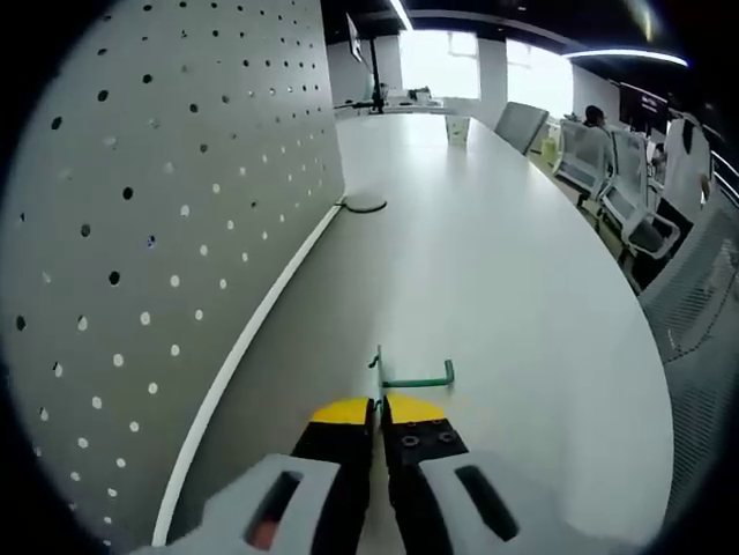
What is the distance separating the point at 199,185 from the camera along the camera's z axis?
0.099 m

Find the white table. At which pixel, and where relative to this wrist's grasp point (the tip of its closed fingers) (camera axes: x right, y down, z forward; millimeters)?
[508, 289], offset (108, -45, 47)

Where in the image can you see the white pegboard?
(162,231)

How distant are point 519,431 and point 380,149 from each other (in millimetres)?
586

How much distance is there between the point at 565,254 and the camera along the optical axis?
196 mm

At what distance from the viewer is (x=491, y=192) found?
30.6cm

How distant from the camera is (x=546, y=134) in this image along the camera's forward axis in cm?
310.7

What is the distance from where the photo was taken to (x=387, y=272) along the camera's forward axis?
0.198m

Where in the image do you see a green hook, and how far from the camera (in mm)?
[415,383], 127 mm

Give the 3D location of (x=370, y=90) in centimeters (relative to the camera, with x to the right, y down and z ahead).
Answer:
(-2.7, -157.5, 155.7)

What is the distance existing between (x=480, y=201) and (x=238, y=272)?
0.933ft

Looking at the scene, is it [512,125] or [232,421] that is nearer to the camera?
[232,421]

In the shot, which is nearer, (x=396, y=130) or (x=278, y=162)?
(x=278, y=162)

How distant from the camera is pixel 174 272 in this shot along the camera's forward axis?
93 mm

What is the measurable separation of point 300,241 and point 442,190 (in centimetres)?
21.1

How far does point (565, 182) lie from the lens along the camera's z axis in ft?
4.838

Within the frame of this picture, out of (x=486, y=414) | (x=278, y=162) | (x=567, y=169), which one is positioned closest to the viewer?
(x=486, y=414)

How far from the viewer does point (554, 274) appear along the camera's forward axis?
0.177 m

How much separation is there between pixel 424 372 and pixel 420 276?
8.1 cm

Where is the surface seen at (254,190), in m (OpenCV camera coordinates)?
(-0.081, -0.063, 0.145)
